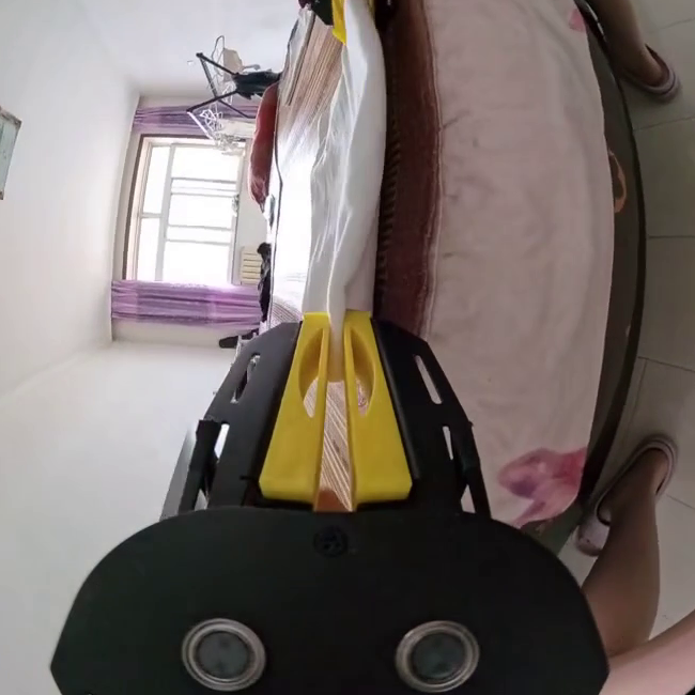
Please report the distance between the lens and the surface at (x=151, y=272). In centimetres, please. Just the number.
488.2
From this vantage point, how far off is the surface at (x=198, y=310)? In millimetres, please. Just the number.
4949
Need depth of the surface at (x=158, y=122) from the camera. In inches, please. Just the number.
147.2
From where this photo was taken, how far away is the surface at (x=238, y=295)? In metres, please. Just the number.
5.069
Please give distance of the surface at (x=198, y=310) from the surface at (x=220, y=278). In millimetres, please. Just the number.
791
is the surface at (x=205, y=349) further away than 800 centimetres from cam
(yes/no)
No
